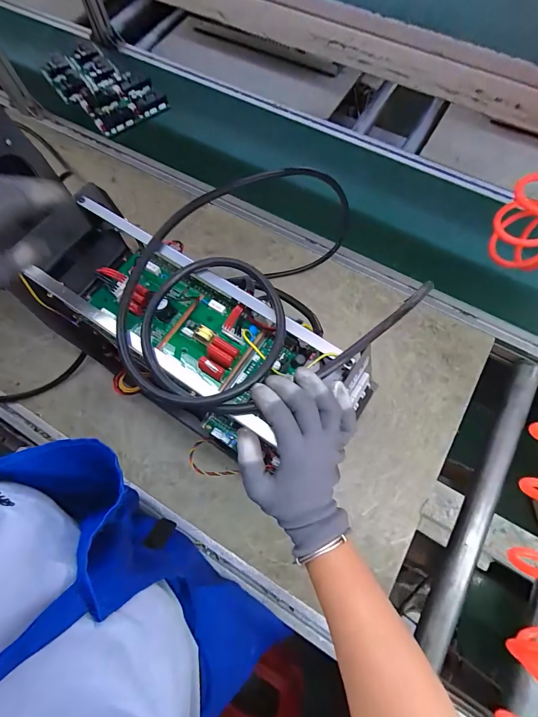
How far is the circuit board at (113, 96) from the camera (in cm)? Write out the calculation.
Endpoints: (55, 55), (138, 124)
Physical size ≈ 30.1 cm
Apparent size = √((138 - 55)² + (124 - 55)²) = 108 px
Focal length ≈ 330 px
Depth = focal length · physical size / apparent size = 330 · 30.1 / 108 = 92.0 cm
